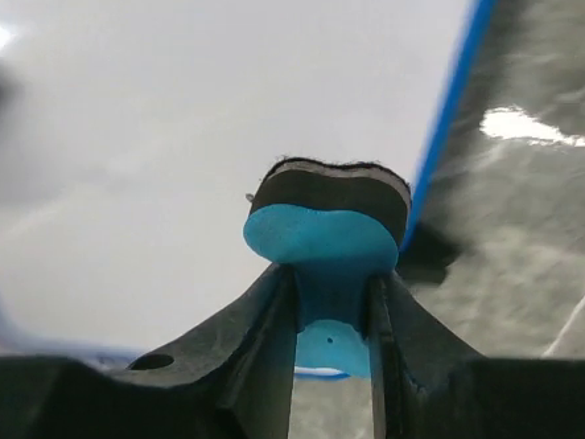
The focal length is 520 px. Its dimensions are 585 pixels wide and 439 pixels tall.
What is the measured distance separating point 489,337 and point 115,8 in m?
0.225

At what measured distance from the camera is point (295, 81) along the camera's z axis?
0.632 feet

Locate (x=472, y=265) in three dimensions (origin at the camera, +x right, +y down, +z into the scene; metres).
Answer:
(0.088, 0.022, 0.248)

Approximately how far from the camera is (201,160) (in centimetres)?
21.9

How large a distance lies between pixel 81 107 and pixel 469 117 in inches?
6.11

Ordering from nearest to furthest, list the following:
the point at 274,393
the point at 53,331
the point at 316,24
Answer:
the point at 274,393 < the point at 316,24 < the point at 53,331

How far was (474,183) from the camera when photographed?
22.6 centimetres

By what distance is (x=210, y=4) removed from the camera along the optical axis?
0.177 meters

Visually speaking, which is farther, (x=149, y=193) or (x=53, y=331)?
(x=53, y=331)

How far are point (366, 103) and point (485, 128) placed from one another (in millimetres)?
54

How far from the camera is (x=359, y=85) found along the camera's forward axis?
19.2cm

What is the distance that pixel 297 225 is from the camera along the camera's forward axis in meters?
0.123

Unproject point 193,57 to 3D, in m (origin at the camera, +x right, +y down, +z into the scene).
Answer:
(-0.035, -0.058, 0.190)

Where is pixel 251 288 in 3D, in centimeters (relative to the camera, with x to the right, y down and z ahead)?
(-0.9, 1.5, 11.6)

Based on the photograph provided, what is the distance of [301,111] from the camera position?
0.659 feet

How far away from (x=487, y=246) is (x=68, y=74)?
19.0 cm

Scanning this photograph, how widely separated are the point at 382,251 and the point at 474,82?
0.381 feet

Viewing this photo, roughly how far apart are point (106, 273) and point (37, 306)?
0.159 feet

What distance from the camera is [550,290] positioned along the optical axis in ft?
0.732

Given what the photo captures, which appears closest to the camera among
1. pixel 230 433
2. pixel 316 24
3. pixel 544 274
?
pixel 230 433

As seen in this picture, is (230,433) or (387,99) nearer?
(230,433)

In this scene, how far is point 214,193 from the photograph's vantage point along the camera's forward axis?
230 mm
